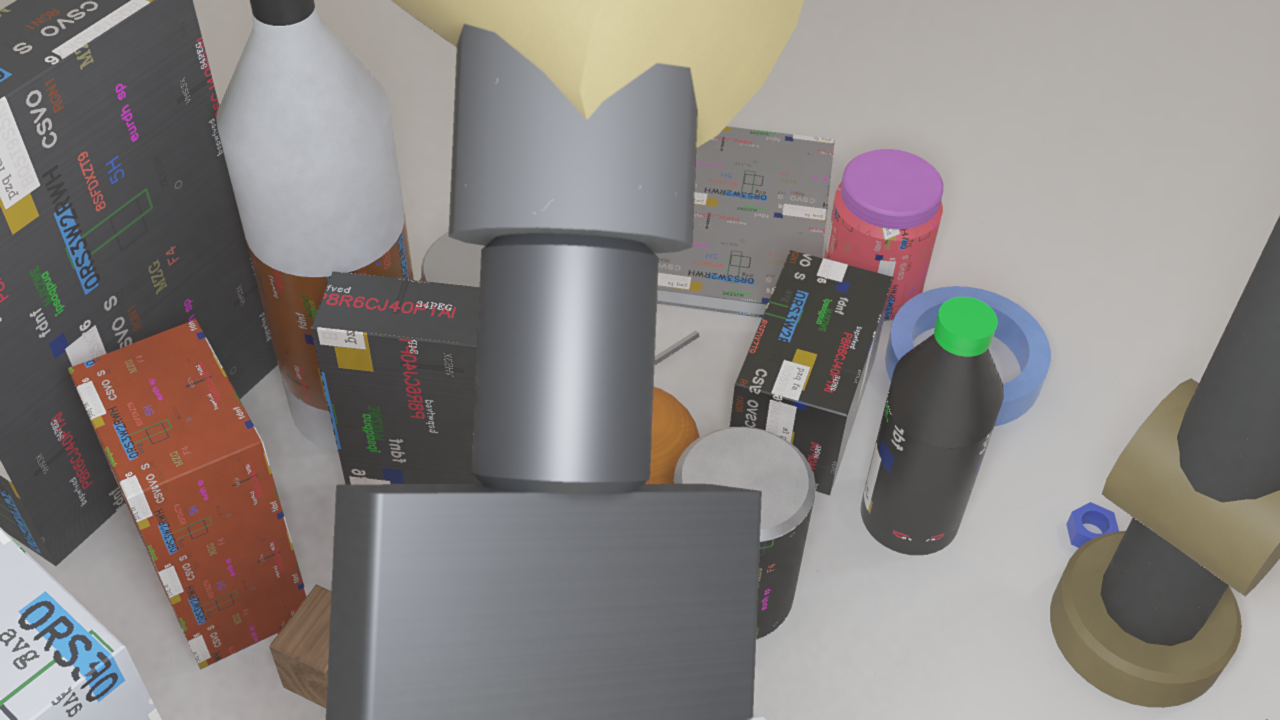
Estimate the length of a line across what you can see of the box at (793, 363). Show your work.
Real size ≈ 7.1 cm
Opposite edges: (749, 349), (865, 387)
Apparent size = √((865 − 749)² + (387 − 349)²) = 122 px
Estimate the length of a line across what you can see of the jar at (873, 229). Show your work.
Real size ≈ 6.7 cm
Opposite edges: (831, 219), (933, 245)
Apparent size = √((933 − 831)² + (245 − 219)²) = 105 px
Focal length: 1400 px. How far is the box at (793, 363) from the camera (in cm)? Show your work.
Distance from the camera = focal length × real size ÷ apparent size = 1400 × 7.1 ÷ 122 = 81.5 cm
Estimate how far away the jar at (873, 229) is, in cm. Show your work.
Distance from the camera = focal length × real size ÷ apparent size = 1400 × 6.7 ÷ 105 = 89.3 cm
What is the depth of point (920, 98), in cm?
111.5
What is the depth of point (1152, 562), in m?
0.713
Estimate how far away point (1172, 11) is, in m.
1.204
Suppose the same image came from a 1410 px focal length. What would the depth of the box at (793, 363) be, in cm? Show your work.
Distance from the camera = focal length × real size ÷ apparent size = 1410 × 7.1 ÷ 122 = 82.1 cm
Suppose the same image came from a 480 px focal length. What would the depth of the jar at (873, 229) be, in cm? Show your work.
Distance from the camera = focal length × real size ÷ apparent size = 480 × 6.7 ÷ 105 = 30.6 cm
